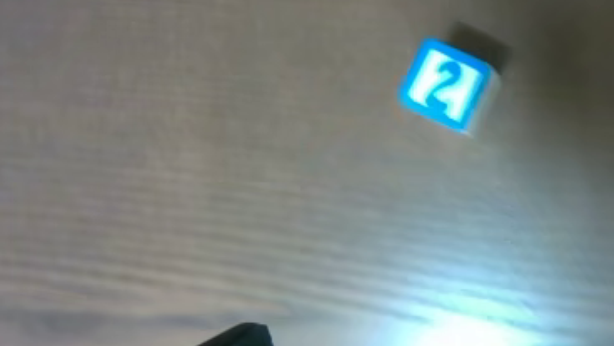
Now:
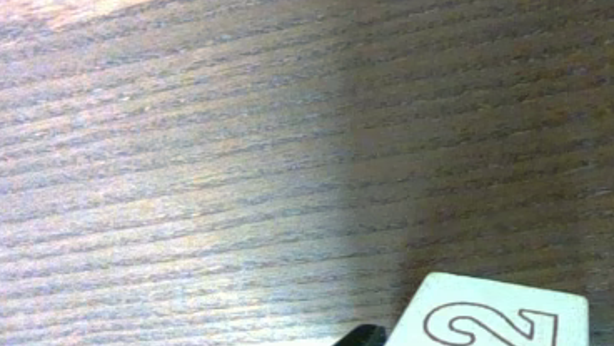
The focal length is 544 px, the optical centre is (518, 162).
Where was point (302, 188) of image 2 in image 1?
[406, 14]
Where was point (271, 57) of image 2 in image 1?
out of view
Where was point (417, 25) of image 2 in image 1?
out of view
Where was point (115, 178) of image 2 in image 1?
out of view
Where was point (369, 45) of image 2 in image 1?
out of view
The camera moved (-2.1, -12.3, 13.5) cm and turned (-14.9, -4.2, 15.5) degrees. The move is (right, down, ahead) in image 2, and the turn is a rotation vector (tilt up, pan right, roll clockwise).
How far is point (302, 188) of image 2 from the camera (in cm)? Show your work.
Same point in image 1: (406, 14)
Lens distortion: small
With the camera's turn undone = (406, 14) rotated by (14.9, 4.2, -15.5) degrees = (379, -113)
Disparity in y = -113 − 188 = -301 px
Pixels from centre = -113 − 162 = -275 px
Depth = (focal length × move down − pixels from centre × move ahead) / disparity = (544 × (-12.3) − (-275) × 13.5) / (-301) = (-6691.2 − (-3712.5)) / (-301) = -2978.7 / (-301) = 9.9 cm
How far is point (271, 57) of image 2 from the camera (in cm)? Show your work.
Same point in image 1: out of view, so can't triangulate
Depth ≈ 9.2 cm
